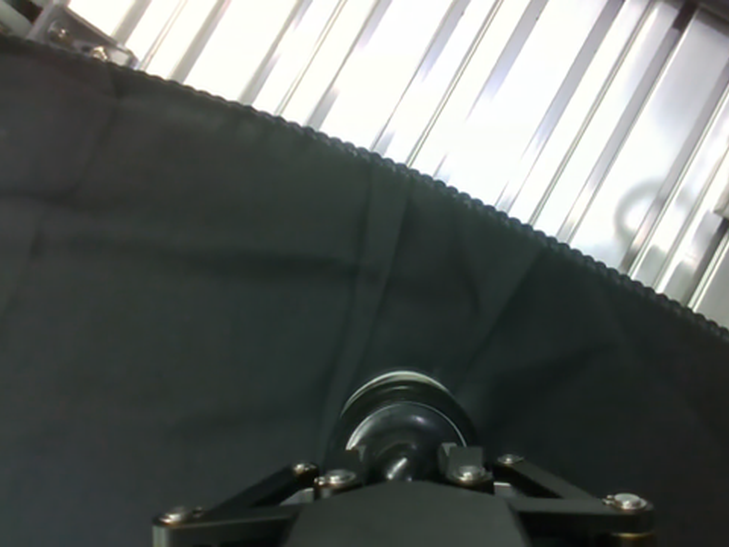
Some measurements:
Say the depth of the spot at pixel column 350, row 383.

The camera is 38.3 centimetres from the spot at pixel column 350, row 383.

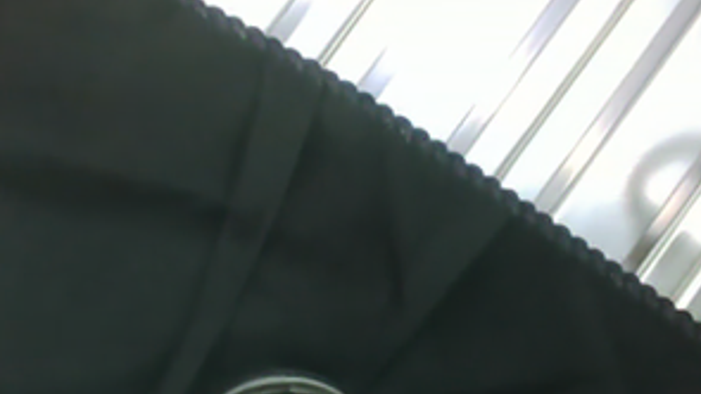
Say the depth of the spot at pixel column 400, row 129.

The camera is 39.7 centimetres from the spot at pixel column 400, row 129.

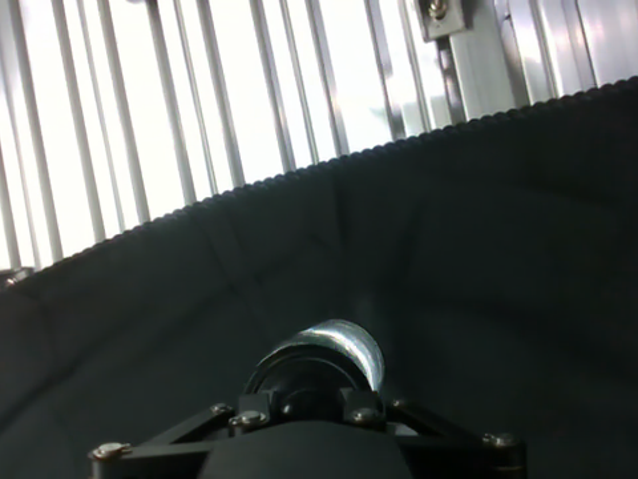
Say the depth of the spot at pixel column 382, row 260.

The camera is 40.5 centimetres from the spot at pixel column 382, row 260.

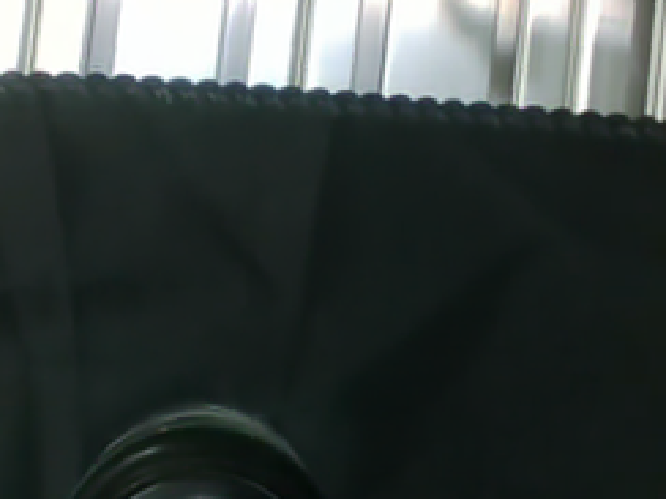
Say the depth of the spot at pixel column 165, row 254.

The camera is 34.6 centimetres from the spot at pixel column 165, row 254.

